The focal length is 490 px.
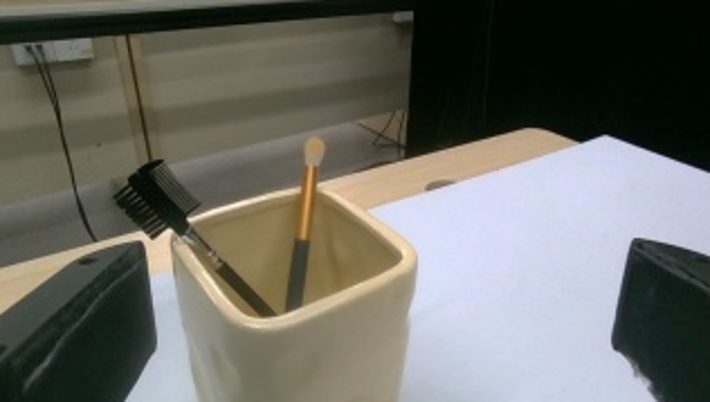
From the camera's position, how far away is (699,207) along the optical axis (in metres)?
0.476

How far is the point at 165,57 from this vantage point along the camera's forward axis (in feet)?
4.399

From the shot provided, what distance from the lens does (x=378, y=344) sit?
0.192m

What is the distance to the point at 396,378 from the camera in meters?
0.215

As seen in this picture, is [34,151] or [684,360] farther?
[34,151]

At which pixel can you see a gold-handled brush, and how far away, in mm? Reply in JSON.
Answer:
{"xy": [306, 221], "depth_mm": 229}

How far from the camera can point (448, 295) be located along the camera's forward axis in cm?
34.4

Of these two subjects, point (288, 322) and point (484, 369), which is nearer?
point (288, 322)

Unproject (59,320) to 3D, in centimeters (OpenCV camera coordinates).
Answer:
(-4.0, 1.6, 6.4)

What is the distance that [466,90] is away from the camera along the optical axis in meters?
1.517

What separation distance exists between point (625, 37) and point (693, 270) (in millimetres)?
1237

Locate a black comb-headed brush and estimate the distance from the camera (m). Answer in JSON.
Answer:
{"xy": [158, 196], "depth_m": 0.184}

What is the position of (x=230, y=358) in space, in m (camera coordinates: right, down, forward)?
(-0.044, 0.055, 0.165)

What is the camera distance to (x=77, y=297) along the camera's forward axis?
6.9 centimetres

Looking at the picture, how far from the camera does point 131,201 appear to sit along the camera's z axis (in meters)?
0.187

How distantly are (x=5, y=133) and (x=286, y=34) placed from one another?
82.7 cm

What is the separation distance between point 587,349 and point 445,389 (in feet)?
0.329

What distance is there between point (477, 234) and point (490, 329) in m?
0.114

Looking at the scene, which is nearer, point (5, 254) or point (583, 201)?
point (583, 201)

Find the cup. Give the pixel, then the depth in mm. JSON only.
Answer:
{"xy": [306, 351], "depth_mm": 166}
